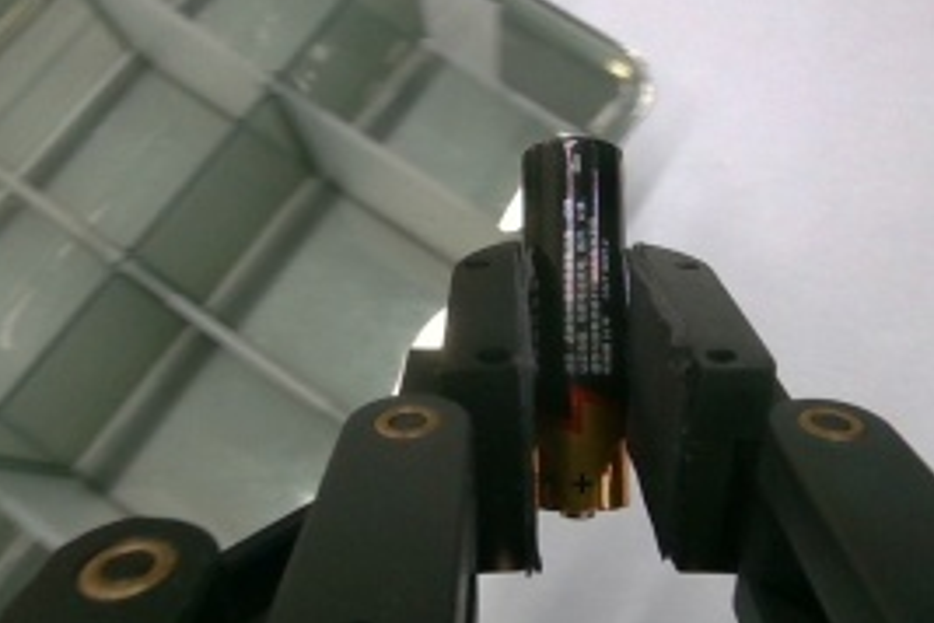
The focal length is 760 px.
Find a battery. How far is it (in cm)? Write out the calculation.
Pixel: (571, 166)
Endpoints: (570, 137), (586, 515)
Apparent size = sqrt((586 - 570)^2 + (515 - 137)^2) = 378 px
True size ≈ 5.3 cm
Depth = focal length * true size / apparent size = 760 * 5.3 / 378 = 10.7 cm
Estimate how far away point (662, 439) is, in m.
0.089
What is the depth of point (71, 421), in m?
0.167
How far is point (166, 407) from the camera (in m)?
0.182
